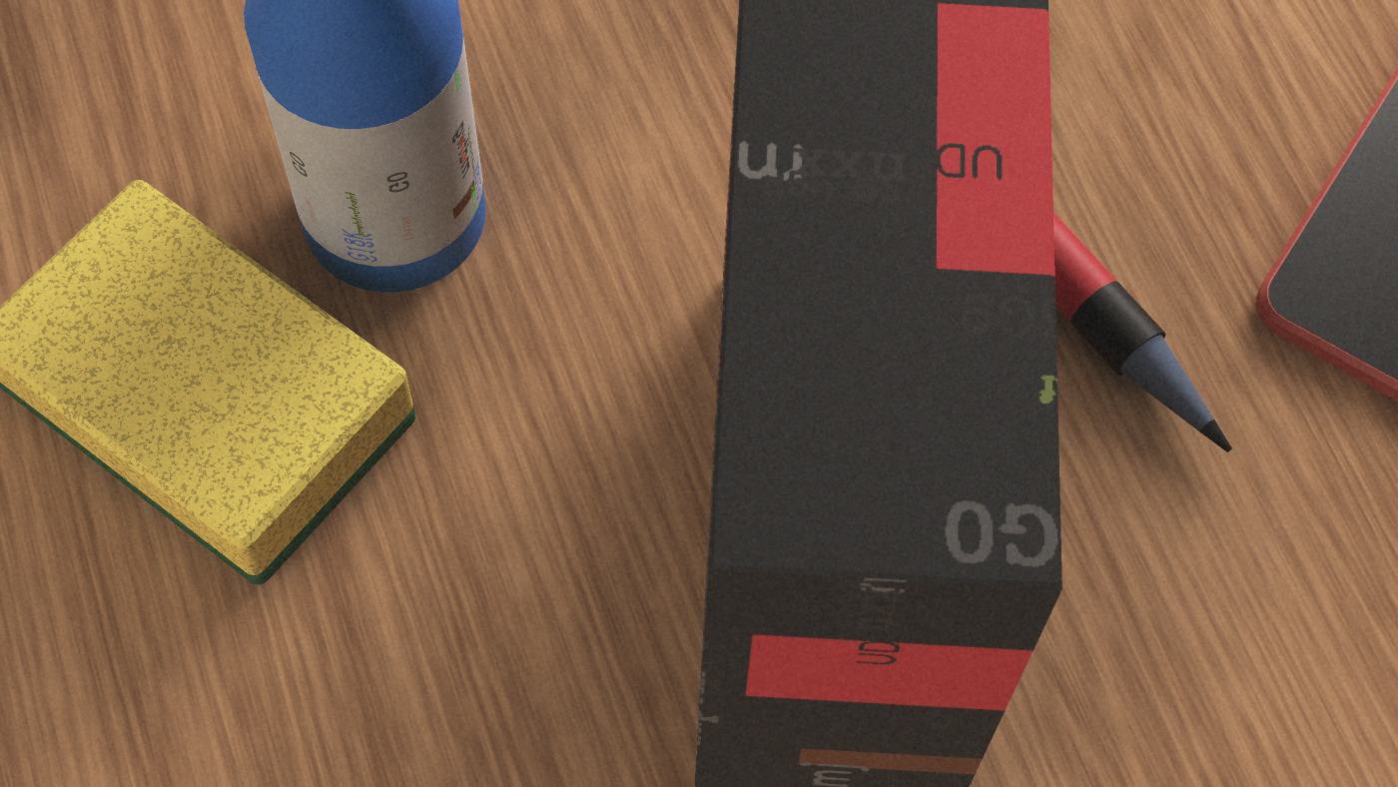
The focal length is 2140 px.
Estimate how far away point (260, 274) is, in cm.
57.9
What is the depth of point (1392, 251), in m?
0.613
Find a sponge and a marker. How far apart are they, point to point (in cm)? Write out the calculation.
Sponge: at (200, 380), depth ≈ 56.5 cm
Marker: at (1123, 332), depth ≈ 59.0 cm
Offset in the image plane ≈ 24.9 cm
Depth offset = 59.0 - 56.5 = 2.5 cm
Straight-line distance = sqrt(offset in the image plane^2 + depth offset^2) = sqrt(24.9^2 + 2.5^2) = 25.0 cm
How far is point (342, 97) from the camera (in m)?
0.522
